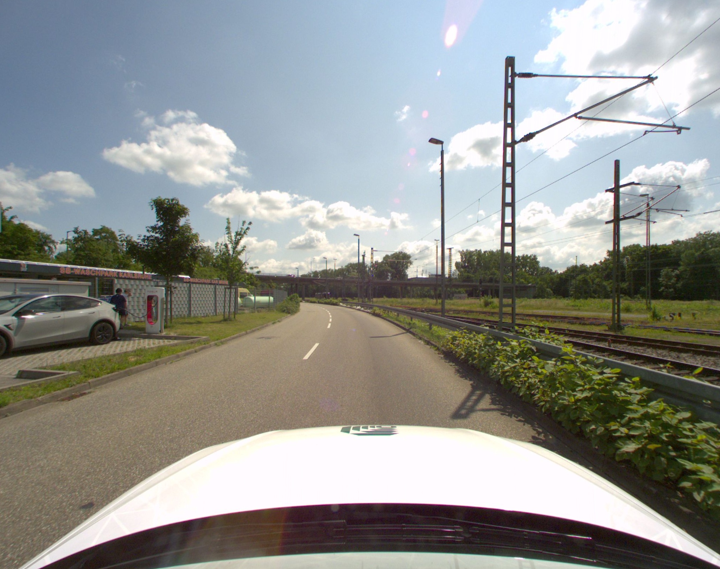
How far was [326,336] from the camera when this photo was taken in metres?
13.5

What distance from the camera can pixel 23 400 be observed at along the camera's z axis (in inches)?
199

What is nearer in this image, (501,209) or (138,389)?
(138,389)

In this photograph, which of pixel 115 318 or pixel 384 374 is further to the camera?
pixel 115 318

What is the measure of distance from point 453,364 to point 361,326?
1052 centimetres

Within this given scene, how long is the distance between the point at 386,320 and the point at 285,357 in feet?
44.2

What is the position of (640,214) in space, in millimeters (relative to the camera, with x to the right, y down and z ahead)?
(13784, -3364, 16699)

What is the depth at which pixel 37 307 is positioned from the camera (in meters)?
9.67

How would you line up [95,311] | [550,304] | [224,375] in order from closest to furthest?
[224,375] → [95,311] → [550,304]

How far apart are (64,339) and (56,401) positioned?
18.6ft

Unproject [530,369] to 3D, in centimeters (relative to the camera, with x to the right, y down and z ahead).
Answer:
(232, 114, 456)

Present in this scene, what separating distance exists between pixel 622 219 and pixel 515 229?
42.0ft

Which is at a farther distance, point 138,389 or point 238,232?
point 238,232

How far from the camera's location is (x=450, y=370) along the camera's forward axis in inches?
269

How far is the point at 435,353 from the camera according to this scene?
894cm

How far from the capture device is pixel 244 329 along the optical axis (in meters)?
15.9

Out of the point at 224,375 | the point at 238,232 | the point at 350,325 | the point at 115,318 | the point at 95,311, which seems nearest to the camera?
the point at 224,375

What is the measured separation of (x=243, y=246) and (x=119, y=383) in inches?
562

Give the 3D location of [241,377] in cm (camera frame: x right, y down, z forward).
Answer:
(-232, 181, 667)

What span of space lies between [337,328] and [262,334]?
12.5 feet

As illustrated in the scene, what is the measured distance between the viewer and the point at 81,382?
6.12m

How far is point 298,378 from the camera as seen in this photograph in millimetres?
6540

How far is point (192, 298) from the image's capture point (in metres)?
21.1
